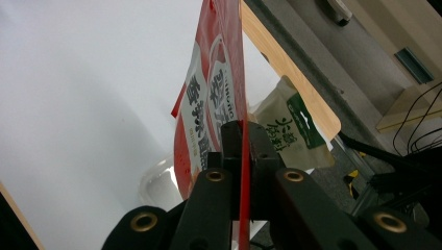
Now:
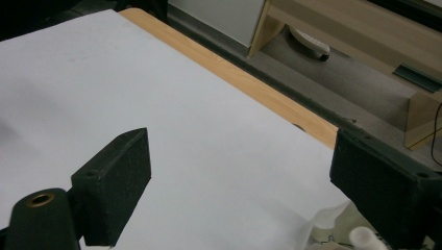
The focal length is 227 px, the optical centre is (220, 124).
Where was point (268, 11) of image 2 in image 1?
out of view
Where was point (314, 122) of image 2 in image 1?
[280, 58]
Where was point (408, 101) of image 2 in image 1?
[401, 91]
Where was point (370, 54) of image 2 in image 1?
[382, 29]
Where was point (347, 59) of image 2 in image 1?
[365, 32]
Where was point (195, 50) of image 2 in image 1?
out of view
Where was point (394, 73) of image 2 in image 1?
[396, 55]
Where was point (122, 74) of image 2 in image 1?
out of view
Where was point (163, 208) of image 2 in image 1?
[130, 72]
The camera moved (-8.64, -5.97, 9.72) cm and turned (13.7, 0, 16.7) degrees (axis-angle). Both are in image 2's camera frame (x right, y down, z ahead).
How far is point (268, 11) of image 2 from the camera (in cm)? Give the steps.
Same point in image 1: out of view, so can't triangulate
Estimated depth ≈ 136.2 cm
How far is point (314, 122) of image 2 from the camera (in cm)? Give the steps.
Same point in image 1: (280, 58)
Lens distortion: small
Corrected for the turn = (280, 58) rotated by (-13.7, 0, -16.7) degrees = (264, 100)
Parallax in x = 264 - 314 = -50 px
Pixels from centre = 264 - 220 = 44 px
Depth = (focal length * move right - pixels from centre * move ahead) / parallax = (227 * (-8.64) - 44 * 9.72) / (-50) = (-1961.28 - 427.68) / (-50) = -2388.96 / (-50) = 47.8 cm
